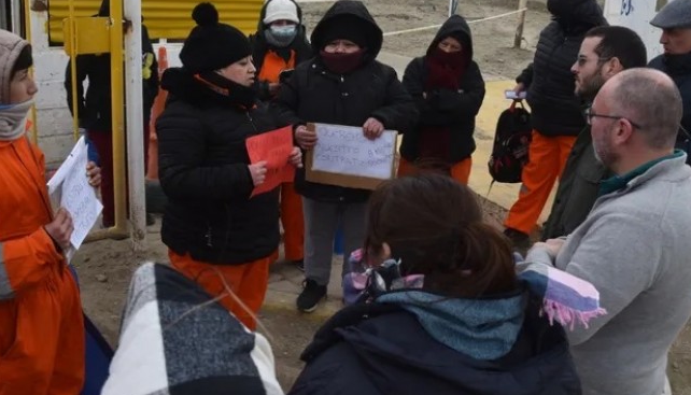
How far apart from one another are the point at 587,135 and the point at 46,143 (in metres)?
4.45

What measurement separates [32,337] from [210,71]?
4.18 feet

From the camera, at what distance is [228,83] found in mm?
3170

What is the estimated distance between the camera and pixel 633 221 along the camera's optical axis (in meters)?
2.08

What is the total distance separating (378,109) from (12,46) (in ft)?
6.97

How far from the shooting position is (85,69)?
4.90 m

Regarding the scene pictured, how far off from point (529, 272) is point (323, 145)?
93.9 inches

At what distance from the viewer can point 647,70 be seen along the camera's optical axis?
232cm

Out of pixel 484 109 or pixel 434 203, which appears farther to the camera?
pixel 484 109

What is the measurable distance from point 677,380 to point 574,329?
255 centimetres

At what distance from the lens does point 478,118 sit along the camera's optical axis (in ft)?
29.0

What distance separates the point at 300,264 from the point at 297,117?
1359 mm

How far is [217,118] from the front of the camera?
322 cm

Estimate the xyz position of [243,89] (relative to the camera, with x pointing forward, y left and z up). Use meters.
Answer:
(3.21, 0.44, 0.46)

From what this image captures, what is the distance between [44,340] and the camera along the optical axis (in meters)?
2.64

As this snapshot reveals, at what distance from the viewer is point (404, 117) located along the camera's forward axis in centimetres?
414

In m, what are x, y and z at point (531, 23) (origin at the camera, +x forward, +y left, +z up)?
(18.75, -4.66, 4.38)

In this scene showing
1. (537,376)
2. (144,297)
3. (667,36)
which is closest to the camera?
(144,297)

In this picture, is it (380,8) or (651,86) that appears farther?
(380,8)

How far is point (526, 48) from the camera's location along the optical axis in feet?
48.9

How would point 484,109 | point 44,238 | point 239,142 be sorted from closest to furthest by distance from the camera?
point 44,238
point 239,142
point 484,109

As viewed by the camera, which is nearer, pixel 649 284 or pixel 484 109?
pixel 649 284

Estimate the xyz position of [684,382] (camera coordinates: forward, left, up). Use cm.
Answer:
(426, -191, -104)
